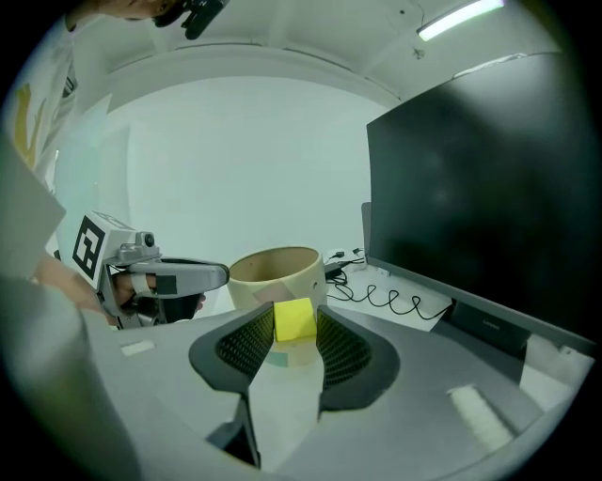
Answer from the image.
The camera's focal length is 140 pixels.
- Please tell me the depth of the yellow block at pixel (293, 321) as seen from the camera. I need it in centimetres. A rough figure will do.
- Approx. 11 cm.
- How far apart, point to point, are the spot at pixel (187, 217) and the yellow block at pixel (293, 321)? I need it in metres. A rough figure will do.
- Approx. 0.67 m.
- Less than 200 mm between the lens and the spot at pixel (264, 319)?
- Yes.
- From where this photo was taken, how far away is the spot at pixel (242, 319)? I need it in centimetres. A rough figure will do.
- Approx. 8 cm.
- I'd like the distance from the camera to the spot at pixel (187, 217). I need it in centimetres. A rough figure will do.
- Approx. 54 cm.
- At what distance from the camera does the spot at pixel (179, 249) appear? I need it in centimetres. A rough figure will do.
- Approx. 54 cm.
